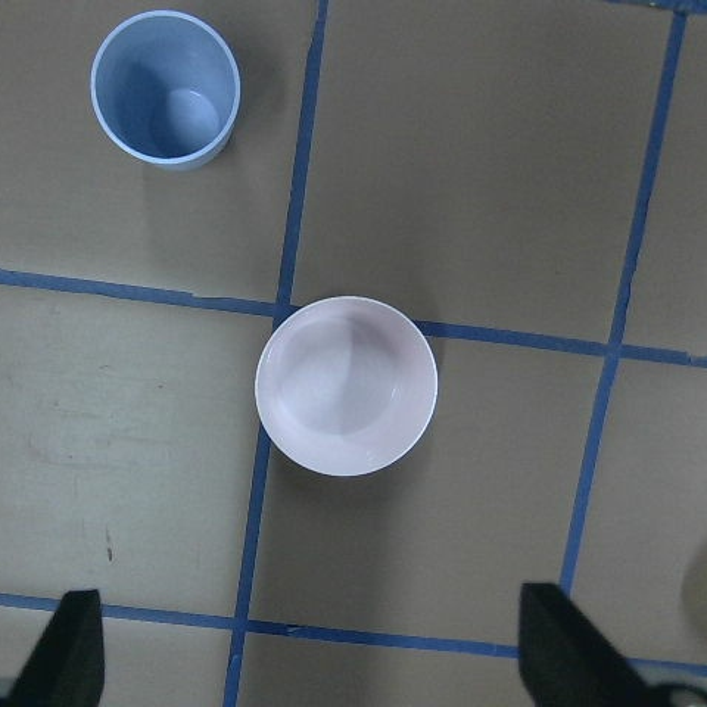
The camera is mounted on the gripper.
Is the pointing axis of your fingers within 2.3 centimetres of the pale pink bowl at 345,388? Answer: no
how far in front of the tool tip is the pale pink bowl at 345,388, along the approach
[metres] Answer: 0.328 metres.
